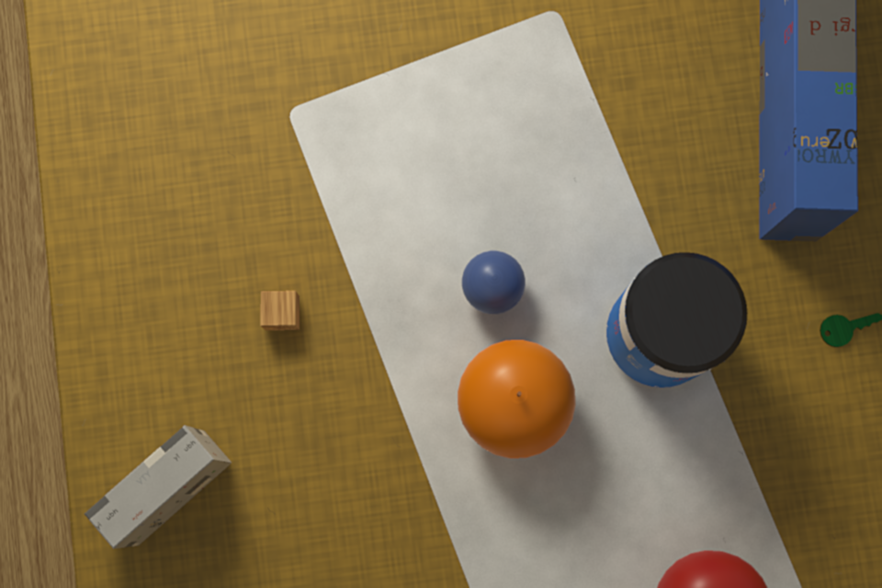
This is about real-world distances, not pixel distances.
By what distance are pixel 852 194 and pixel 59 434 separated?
104.2cm

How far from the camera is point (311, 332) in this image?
0.924m

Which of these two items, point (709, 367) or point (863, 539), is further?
point (863, 539)

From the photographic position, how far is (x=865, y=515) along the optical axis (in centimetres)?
90.1

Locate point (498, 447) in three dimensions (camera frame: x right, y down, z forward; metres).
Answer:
(0.036, 0.098, 0.858)

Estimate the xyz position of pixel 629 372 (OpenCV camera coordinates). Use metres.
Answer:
(0.125, 0.052, 0.896)

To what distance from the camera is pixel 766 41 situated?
36.57 inches

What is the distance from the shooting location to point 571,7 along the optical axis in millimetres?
958

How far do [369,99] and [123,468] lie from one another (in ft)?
0.998

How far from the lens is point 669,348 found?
0.809 metres

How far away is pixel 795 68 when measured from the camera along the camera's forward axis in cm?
84.7

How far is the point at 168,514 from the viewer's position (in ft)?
2.923

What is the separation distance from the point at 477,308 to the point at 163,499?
0.778 feet

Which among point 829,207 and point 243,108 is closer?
point 829,207

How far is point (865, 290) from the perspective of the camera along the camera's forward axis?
92.5 cm

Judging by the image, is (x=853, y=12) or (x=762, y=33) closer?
(x=853, y=12)

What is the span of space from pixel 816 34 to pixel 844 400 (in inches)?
9.69

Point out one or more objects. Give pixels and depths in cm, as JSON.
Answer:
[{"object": "box", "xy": [157, 488], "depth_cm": 84.1}, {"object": "key", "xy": [844, 328], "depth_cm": 91.8}]
